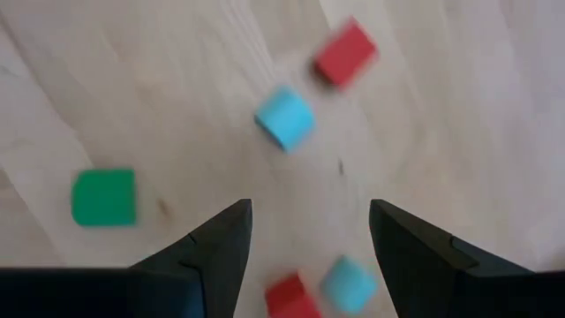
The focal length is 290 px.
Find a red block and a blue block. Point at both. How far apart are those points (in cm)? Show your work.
Red block: at (346, 54), depth ≈ 18.9 cm
Blue block: at (283, 115), depth ≈ 18.9 cm
Offset in the image plane ≈ 5.8 cm
Depth offset = 18.9 - 18.9 = 0.0 cm
Straight-line distance = √(offset in the image plane² + depth offset²) = √(5.8² + 0.0²) = 5.8 cm
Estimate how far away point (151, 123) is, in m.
0.191
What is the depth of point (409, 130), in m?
0.224
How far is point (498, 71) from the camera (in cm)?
23.4
